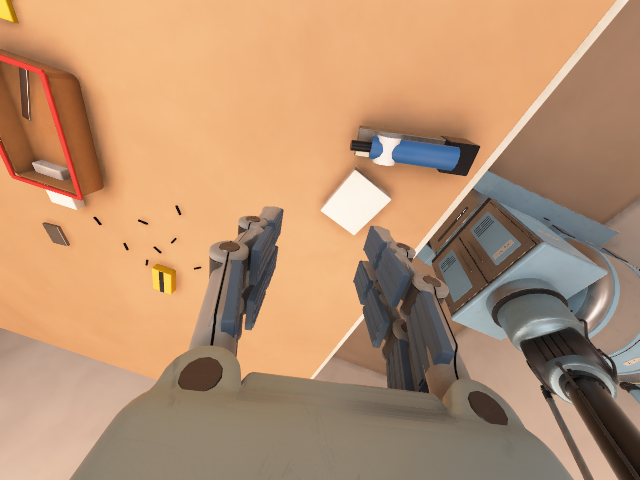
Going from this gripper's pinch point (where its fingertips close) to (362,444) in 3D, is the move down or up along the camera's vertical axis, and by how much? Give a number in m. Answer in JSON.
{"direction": "down", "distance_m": 0.021}

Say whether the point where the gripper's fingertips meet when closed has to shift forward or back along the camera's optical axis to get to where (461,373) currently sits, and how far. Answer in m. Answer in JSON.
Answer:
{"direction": "back", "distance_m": 0.083}

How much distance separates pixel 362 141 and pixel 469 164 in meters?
0.145

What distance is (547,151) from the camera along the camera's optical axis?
3.424ft

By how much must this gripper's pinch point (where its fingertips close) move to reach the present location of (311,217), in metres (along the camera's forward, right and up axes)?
(0.294, -0.017, 0.057)

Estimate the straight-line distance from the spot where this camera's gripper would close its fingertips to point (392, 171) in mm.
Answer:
282

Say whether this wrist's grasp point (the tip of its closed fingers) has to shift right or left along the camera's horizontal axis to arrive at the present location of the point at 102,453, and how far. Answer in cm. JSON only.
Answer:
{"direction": "left", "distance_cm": 3.1}

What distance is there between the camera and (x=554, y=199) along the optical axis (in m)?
1.150

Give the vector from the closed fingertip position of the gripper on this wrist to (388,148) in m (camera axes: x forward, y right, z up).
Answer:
(0.146, 0.087, 0.131)

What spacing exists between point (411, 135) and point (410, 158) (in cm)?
4.1

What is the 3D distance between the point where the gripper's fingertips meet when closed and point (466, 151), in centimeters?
27.2

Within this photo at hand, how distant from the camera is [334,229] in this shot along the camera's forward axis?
0.449 metres

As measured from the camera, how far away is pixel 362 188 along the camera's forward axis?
377mm

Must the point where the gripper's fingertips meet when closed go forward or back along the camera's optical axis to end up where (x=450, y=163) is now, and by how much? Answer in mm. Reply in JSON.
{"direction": "forward", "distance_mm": 146}

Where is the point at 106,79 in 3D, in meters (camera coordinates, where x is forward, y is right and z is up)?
(0.361, -0.336, 0.253)

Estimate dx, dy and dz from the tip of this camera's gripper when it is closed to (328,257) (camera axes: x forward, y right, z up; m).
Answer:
(0.341, 0.017, -0.024)

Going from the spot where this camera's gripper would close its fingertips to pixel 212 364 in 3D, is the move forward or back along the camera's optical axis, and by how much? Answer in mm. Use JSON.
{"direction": "back", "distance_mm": 101}

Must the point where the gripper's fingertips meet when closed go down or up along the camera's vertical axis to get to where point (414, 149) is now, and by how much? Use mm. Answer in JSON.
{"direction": "up", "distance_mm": 129}

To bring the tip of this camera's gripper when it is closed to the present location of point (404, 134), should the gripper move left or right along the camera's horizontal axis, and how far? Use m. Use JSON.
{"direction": "right", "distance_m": 0.115}

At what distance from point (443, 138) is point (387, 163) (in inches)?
3.58
